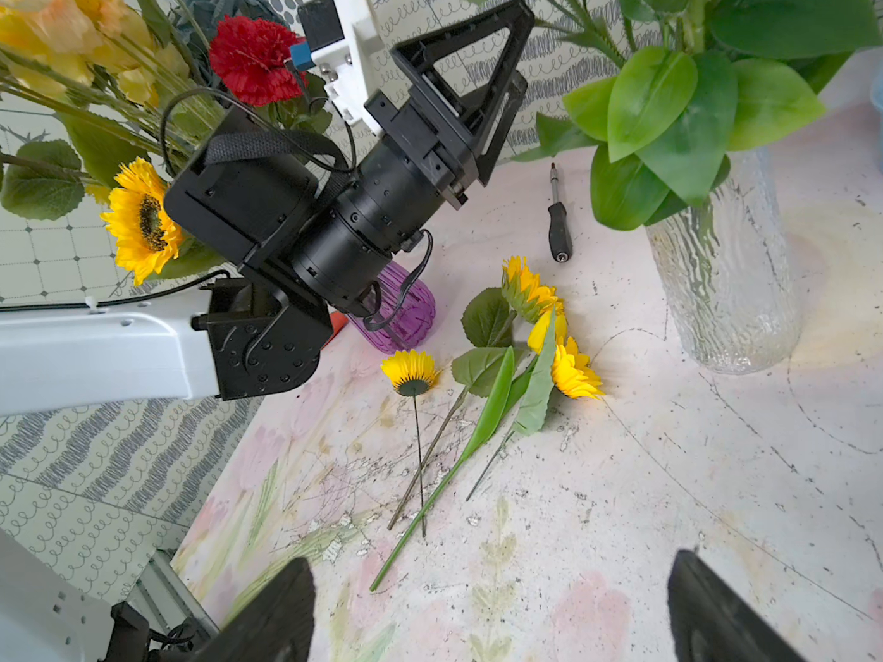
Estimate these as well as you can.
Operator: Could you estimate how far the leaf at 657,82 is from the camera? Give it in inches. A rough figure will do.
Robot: about 7in
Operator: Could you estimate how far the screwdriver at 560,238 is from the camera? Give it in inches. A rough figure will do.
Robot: about 19in
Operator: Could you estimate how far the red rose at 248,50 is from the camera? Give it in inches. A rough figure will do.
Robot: about 12in
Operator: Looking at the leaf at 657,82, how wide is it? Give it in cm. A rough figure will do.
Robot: about 3cm
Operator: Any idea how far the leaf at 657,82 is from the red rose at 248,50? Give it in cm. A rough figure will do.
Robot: about 30cm
